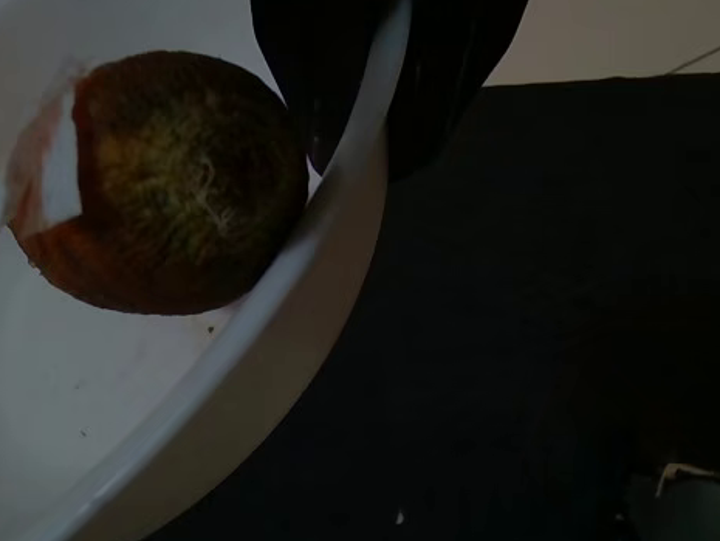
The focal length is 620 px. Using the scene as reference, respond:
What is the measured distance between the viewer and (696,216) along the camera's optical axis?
0.484m

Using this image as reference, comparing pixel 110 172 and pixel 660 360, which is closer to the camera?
pixel 110 172

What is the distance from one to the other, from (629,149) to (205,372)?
1.753ft

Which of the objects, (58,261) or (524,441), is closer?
(58,261)

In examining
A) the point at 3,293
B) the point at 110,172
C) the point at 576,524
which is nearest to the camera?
the point at 110,172

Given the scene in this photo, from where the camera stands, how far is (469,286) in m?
0.503

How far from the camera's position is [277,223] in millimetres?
69

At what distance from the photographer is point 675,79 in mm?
546

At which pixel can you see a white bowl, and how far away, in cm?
[6, 425], 13.6 cm

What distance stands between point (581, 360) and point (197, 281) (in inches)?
16.96

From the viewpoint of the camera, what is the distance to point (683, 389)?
16.97 inches

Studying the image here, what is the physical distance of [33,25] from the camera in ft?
0.534

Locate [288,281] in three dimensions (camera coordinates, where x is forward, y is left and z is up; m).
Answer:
(0.066, 0.008, -0.001)

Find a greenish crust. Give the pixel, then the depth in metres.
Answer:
[169, 185], 0.066 metres

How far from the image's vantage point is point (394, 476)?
0.453 meters

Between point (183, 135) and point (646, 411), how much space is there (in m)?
0.434

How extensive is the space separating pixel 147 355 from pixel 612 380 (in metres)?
0.392

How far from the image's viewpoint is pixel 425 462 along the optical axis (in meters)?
0.450

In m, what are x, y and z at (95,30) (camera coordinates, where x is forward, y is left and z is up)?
(0.160, 0.072, 0.066)
